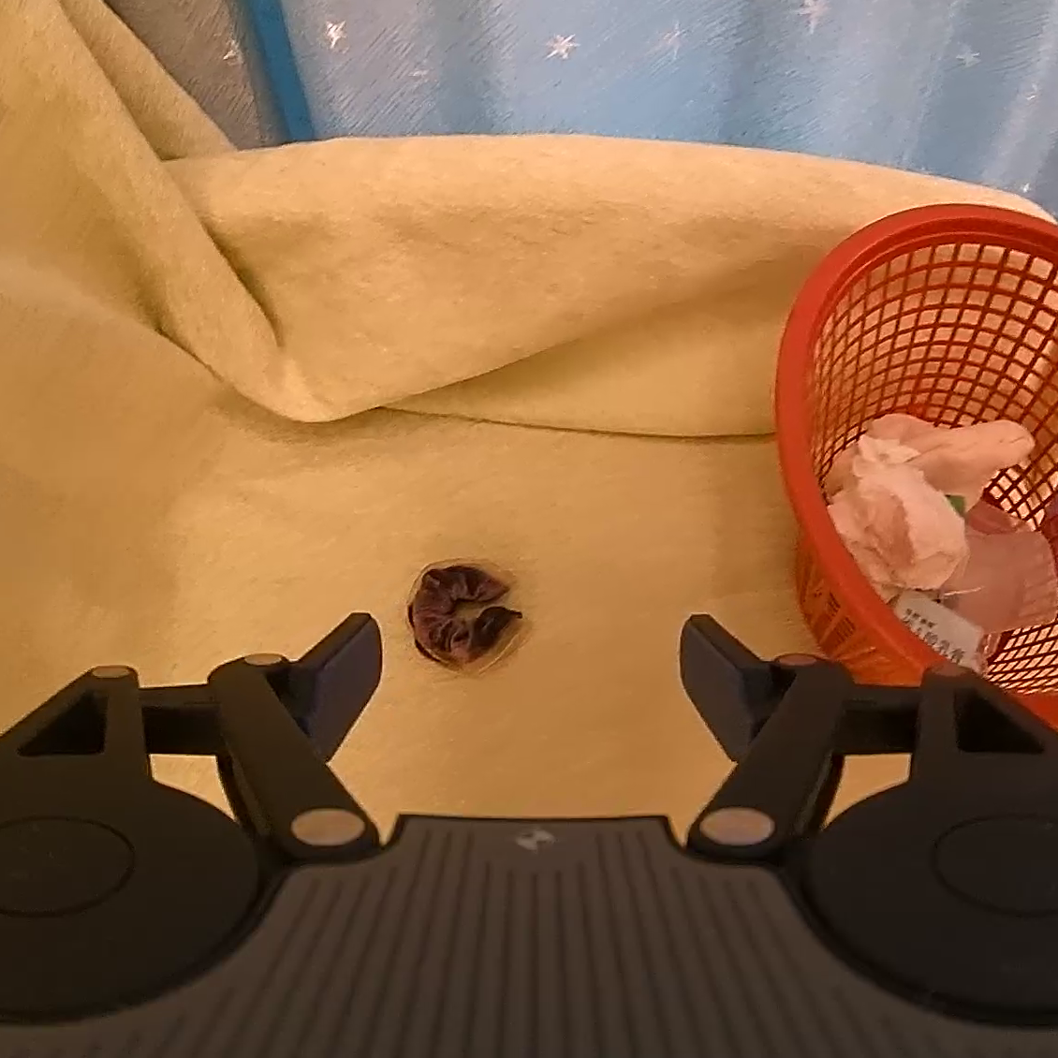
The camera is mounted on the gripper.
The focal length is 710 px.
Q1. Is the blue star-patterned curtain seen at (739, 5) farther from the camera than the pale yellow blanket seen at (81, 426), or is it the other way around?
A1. The blue star-patterned curtain.

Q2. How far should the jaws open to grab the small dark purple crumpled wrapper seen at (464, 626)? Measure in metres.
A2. Approximately 0.05 metres.

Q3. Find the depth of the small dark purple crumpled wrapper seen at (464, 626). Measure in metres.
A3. Approximately 0.32 metres.

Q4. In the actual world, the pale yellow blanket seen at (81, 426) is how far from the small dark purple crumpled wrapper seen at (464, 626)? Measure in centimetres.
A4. Approximately 20 centimetres.

